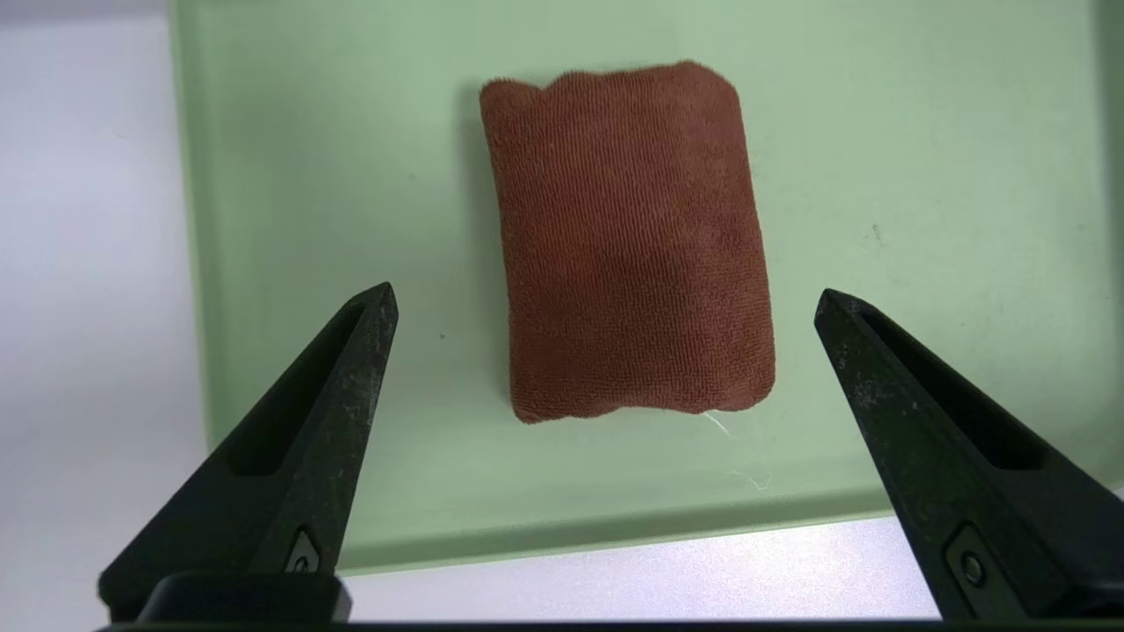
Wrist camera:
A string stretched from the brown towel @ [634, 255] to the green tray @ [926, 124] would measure 0.155 metres.
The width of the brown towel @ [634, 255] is 0.086 metres.
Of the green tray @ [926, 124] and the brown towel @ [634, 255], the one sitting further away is the green tray.
